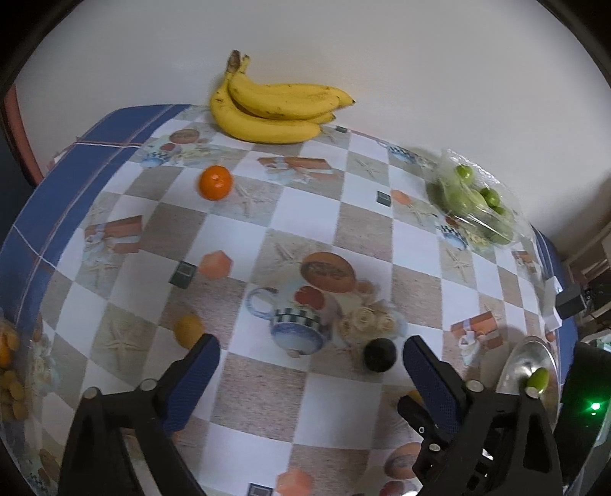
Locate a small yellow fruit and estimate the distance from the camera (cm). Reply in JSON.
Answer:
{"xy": [188, 330], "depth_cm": 15.1}

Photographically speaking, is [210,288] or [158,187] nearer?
[210,288]

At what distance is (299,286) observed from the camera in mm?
205

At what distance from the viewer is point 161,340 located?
0.16 meters

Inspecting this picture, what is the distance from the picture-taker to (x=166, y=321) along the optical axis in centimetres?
16.8

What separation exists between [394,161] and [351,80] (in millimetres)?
154

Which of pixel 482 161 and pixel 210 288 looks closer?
pixel 210 288

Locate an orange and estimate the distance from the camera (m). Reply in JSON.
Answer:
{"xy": [216, 182], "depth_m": 0.209}

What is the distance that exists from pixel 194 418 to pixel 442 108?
0.51 m

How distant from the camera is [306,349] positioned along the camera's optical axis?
18.2cm

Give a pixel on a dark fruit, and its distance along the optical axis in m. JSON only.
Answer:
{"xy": [379, 355], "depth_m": 0.170}

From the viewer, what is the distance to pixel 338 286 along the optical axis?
213mm

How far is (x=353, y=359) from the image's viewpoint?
7.28 inches

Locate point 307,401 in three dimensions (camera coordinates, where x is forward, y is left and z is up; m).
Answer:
(0.163, 0.002, -0.104)

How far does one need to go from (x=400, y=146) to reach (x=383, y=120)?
2.36 inches

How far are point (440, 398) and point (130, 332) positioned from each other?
0.736 feet

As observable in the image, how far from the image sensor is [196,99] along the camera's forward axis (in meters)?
0.33

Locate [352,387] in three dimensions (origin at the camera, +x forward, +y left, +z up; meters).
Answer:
(0.174, -0.036, -0.099)

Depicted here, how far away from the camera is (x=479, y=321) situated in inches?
8.83

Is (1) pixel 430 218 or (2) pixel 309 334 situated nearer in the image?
(2) pixel 309 334
